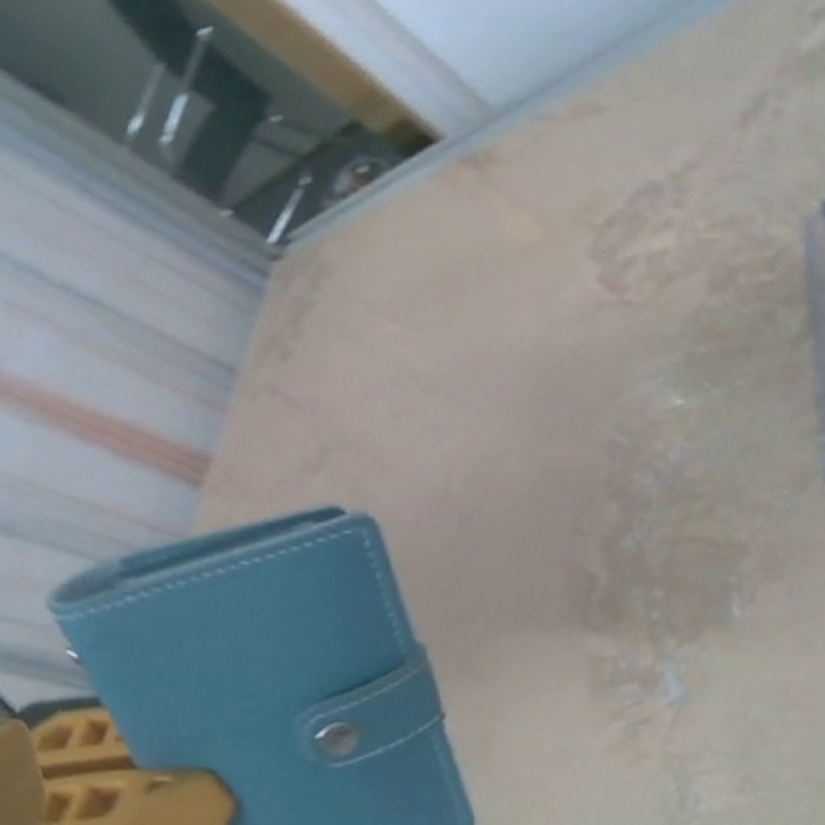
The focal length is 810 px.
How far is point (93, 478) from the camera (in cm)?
78.2
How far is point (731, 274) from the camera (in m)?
0.398
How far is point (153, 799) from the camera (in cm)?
20.3
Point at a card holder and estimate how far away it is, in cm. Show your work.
Pixel: (256, 657)
Edge pixels: (135, 755), (422, 649)
Size in pixels = sqrt((422 - 135)^2 + (755 - 649)^2) = 306 px
Actual size ≈ 7.8 cm
Depth = focal length * actual size / size in pixels = 810 * 7.8 / 306 = 20.6 cm
